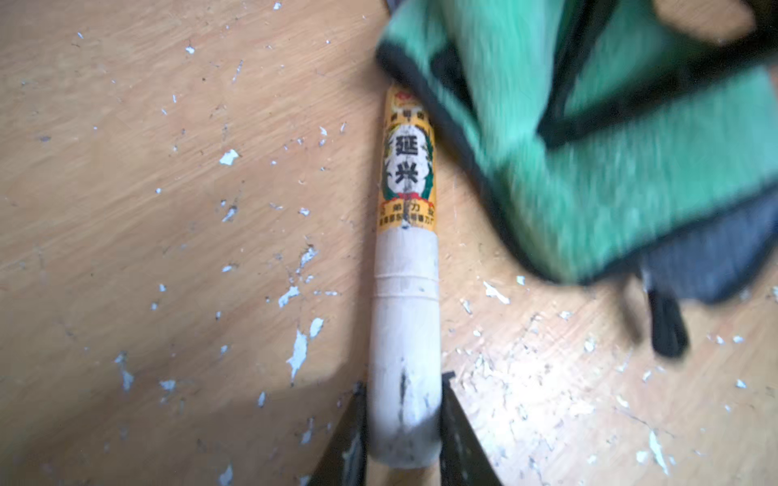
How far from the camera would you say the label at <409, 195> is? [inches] 4.0 inches
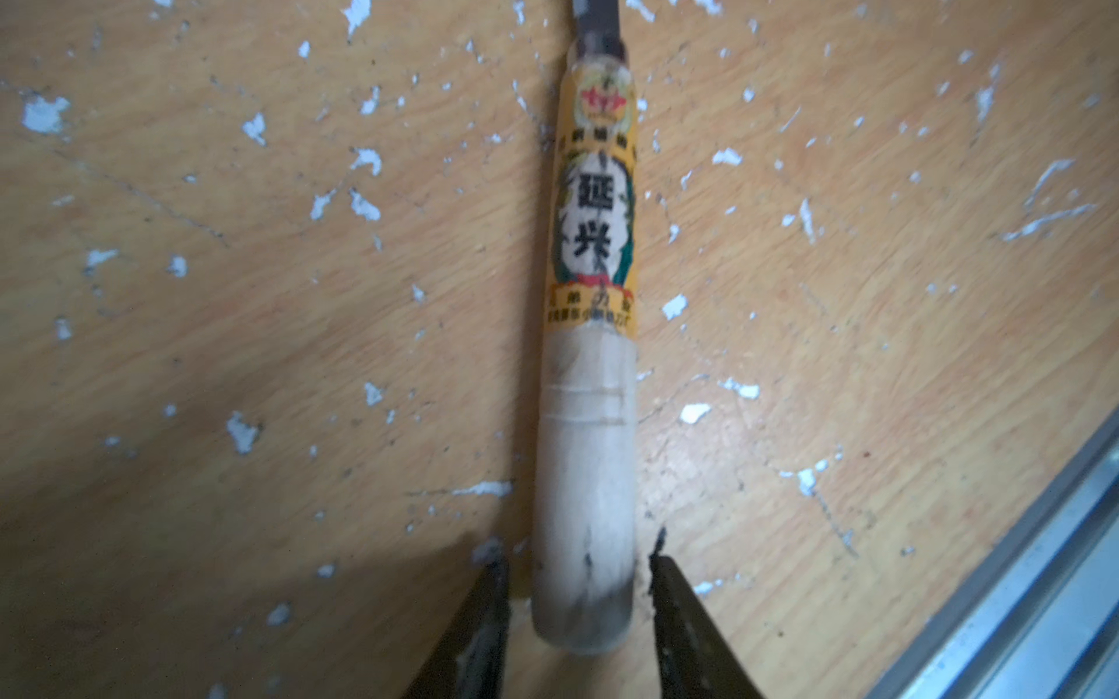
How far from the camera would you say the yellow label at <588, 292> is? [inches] 3.6 inches
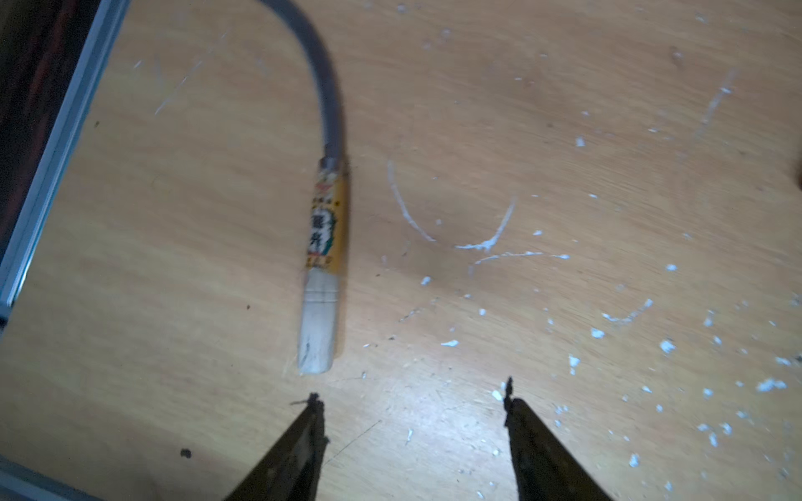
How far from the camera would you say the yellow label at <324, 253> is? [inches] 7.5 inches
